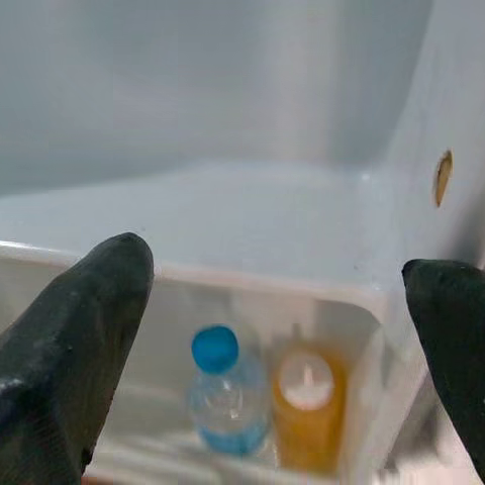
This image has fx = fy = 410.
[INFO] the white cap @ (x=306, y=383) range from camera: 28 centimeters
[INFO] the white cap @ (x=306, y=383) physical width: 4 centimeters
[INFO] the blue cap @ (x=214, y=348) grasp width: 3 centimeters
